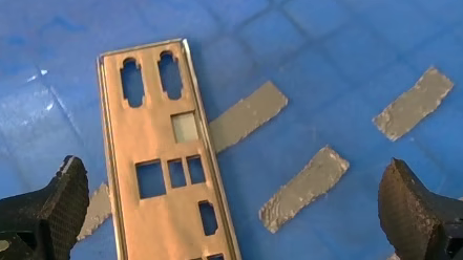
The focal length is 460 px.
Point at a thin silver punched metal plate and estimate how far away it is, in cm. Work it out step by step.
Pixel: (176, 206)
Edge pixels: (113, 217), (224, 195)
Size in the image = sqrt((224 - 113)^2 + (217 - 195)^2) = 113 px
Actual size ≈ 5.3 cm
Depth = focal length * actual size / size in the image = 460 * 5.3 / 113 = 21.6 cm
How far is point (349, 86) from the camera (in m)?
0.244
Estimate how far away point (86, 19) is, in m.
0.275
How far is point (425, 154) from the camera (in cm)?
22.3
